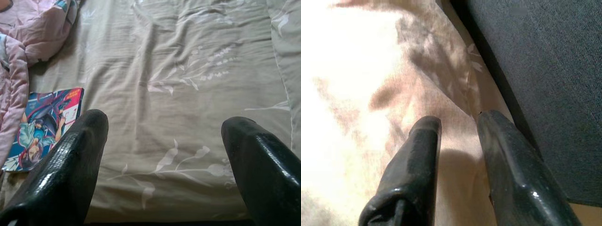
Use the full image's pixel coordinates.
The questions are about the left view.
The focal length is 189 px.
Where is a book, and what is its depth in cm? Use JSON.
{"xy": [45, 120], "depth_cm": 46.3}
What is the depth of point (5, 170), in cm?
40.8
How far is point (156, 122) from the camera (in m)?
0.404
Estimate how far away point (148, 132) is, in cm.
39.6
